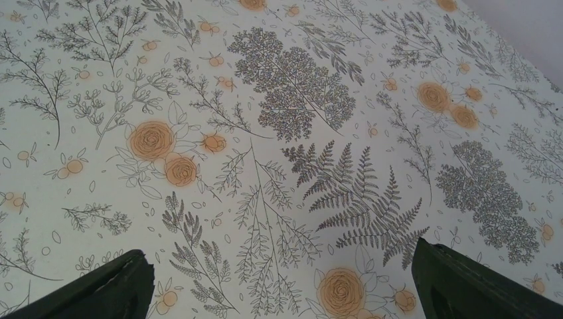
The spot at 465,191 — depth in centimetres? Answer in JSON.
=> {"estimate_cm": 29.0}
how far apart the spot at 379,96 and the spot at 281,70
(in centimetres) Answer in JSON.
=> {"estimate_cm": 11.2}
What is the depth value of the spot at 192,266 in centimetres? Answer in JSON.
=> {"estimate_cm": 23.0}
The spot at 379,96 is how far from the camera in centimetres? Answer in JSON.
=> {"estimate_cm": 31.4}
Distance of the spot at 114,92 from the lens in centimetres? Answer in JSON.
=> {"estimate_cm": 27.1}
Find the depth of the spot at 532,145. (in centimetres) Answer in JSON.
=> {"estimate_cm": 32.3}
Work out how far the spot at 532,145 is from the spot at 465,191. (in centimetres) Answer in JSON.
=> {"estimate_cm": 11.5}
